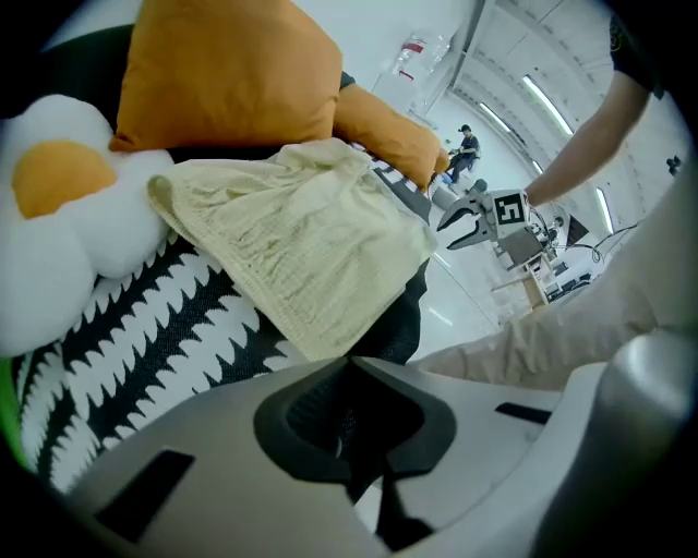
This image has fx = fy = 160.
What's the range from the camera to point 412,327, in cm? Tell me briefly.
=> Point 412,327 has a depth from the camera of 21.6cm.
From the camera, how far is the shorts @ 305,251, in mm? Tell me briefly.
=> The z-distance from the camera to the shorts @ 305,251 is 201mm.
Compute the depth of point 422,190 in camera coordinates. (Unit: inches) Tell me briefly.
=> In this image, the depth of point 422,190 is roughly 24.4in.
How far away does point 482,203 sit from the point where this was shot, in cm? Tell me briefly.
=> The estimated depth of point 482,203 from the camera is 26.9cm.
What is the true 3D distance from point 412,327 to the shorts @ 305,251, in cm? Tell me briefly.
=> The direct distance between point 412,327 and the shorts @ 305,251 works out to 17.7cm.
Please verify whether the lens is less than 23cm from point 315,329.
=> Yes.
